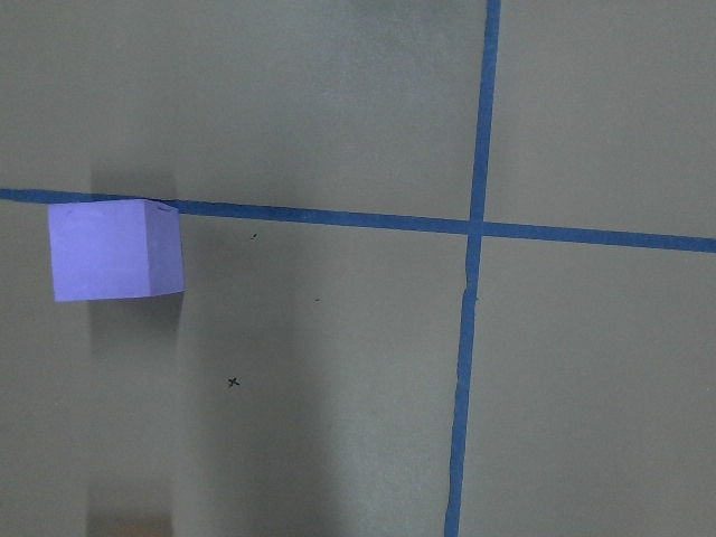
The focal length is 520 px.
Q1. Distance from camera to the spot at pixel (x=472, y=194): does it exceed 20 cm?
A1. Yes.

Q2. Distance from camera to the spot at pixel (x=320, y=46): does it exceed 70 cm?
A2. No.

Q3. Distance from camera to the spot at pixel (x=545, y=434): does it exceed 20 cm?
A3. Yes.

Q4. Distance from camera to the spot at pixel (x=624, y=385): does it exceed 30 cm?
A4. Yes.

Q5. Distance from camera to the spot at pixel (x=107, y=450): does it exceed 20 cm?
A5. Yes.

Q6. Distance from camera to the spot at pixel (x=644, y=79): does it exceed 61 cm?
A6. No.

